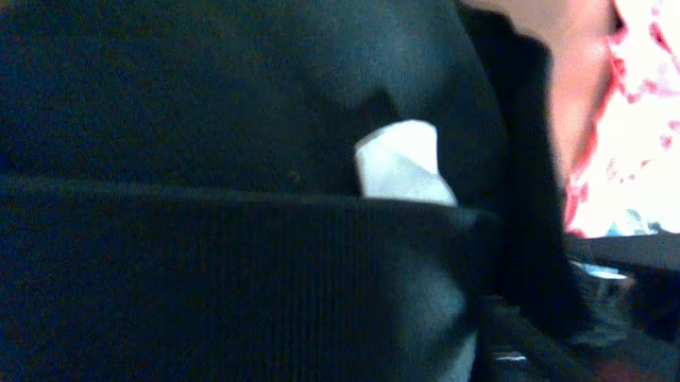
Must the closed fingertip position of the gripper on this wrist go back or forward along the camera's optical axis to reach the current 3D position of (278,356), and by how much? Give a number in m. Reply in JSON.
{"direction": "back", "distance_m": 0.028}

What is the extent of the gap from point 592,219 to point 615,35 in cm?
22.1

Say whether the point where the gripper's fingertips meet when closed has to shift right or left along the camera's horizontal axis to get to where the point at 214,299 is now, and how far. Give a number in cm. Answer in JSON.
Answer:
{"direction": "left", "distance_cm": 2.3}

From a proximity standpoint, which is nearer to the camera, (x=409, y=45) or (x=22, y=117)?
(x=22, y=117)

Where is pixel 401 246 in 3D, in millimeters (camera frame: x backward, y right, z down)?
(-80, 13, 13)

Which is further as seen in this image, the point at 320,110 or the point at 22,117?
the point at 320,110

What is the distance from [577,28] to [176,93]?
376 mm

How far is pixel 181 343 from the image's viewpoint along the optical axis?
61 mm

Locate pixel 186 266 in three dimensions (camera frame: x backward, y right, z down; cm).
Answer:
(-6.1, -2.8, 1.3)

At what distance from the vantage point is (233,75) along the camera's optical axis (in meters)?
0.087

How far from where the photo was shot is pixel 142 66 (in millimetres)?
74

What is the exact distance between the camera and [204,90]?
82mm

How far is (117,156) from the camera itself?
2.85 inches

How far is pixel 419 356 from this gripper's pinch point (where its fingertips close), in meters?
0.023

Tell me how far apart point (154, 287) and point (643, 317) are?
181mm

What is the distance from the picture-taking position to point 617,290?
0.142 meters

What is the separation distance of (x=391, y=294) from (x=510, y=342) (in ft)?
0.094

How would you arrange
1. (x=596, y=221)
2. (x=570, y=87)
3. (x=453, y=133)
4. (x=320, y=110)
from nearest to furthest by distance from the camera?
1. (x=320, y=110)
2. (x=453, y=133)
3. (x=570, y=87)
4. (x=596, y=221)

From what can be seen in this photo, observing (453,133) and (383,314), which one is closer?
(383,314)

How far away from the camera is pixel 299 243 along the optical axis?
69mm

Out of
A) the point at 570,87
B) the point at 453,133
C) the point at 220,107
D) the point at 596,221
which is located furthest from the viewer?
the point at 596,221

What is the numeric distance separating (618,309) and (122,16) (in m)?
0.203

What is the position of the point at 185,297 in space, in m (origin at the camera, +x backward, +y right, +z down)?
(-0.061, -0.028, 0.019)

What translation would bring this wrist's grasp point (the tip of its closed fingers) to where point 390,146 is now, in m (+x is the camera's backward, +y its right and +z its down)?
(-0.016, 0.016, -0.048)

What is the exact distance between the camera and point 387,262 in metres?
0.078

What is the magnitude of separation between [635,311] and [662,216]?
52.4 cm

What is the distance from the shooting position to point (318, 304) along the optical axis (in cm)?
7.0
